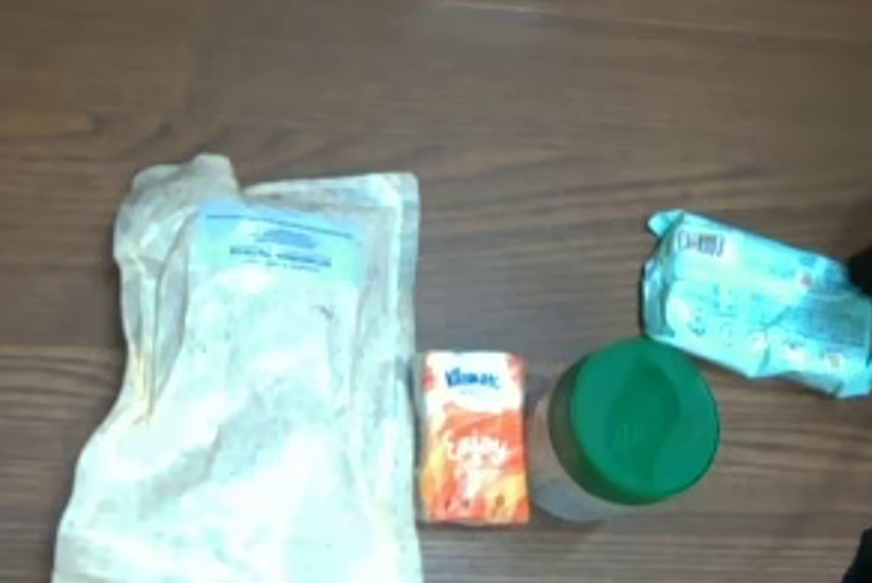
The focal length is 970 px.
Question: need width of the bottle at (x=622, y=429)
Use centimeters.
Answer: 8.0

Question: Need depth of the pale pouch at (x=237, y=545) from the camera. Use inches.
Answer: 15.9

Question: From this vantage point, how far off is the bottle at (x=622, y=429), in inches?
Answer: 15.4

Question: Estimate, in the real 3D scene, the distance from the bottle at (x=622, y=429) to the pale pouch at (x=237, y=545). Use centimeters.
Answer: 16.6

